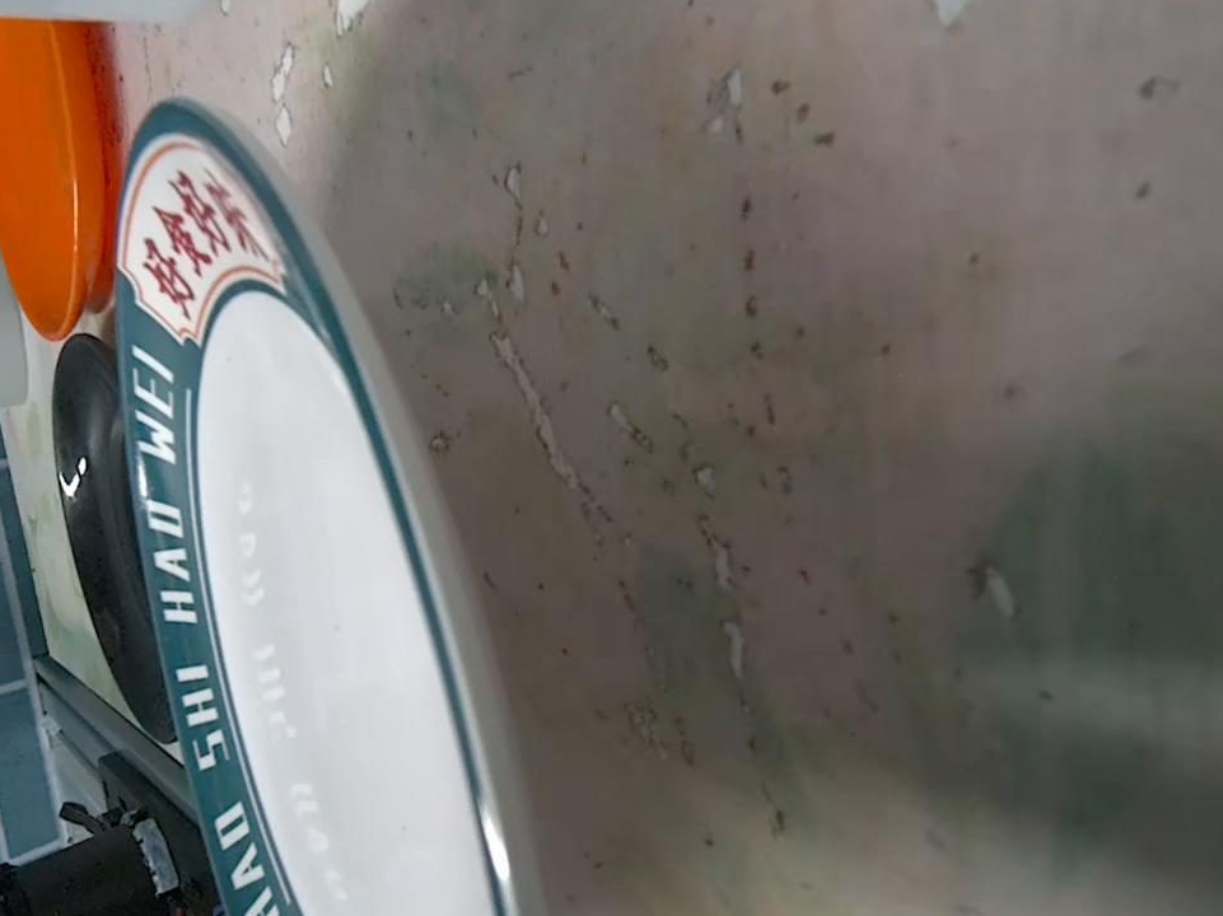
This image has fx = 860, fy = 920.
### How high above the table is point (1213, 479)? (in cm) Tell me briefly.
Point (1213, 479) is 0.0 centimeters above the table.

